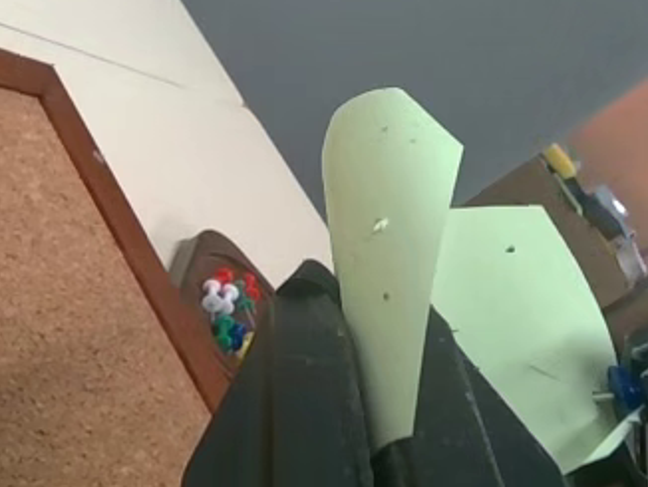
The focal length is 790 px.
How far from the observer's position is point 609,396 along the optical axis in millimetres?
115

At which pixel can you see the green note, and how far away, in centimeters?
(404, 245), 7.9 centimeters

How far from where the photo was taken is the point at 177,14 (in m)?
0.572

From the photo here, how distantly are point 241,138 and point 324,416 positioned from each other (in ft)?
1.552

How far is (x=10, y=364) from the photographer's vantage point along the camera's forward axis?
182 millimetres

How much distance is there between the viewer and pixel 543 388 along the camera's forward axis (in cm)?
11.9

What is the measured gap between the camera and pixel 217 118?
19.79 inches

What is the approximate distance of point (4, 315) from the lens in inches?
7.52

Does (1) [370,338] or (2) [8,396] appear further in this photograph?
(2) [8,396]

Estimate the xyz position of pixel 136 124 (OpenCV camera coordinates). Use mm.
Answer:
(-91, -57, 374)

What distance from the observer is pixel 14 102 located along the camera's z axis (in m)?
0.256

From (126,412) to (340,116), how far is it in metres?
0.146

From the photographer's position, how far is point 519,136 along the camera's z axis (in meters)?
0.784

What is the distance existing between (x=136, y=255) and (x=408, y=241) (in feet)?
0.654

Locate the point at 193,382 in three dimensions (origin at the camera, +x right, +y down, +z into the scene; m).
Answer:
(-0.042, 0.045, 0.253)

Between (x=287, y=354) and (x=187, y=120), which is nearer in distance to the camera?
(x=287, y=354)

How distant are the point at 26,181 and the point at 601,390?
0.180 m

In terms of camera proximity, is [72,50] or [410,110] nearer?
[410,110]
